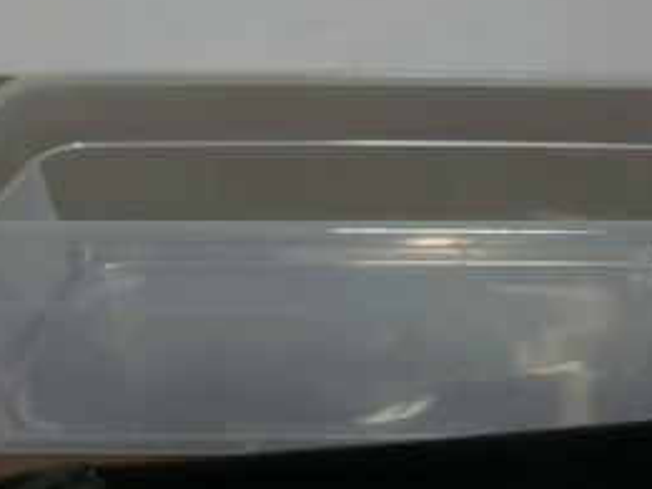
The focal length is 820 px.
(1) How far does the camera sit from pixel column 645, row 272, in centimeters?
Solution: about 24.8 cm
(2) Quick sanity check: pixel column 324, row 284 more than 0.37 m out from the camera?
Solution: no
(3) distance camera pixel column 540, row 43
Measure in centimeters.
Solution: about 57.7 cm
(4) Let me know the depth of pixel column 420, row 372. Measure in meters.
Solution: about 0.291 m
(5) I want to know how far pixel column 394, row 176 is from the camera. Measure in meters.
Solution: about 0.381 m
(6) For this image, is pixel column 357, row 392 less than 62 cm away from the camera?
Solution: yes
